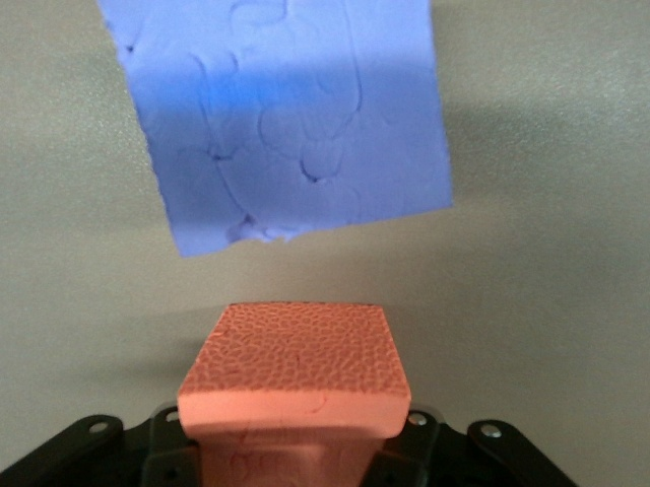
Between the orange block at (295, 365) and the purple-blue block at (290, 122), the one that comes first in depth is the purple-blue block.
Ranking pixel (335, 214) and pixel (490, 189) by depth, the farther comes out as pixel (490, 189).
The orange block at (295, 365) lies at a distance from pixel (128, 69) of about 7.9 centimetres.
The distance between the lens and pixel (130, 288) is 15.1 centimetres.
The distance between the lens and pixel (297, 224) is 8.5 centimetres.
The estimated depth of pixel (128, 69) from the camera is 7.4 centimetres.
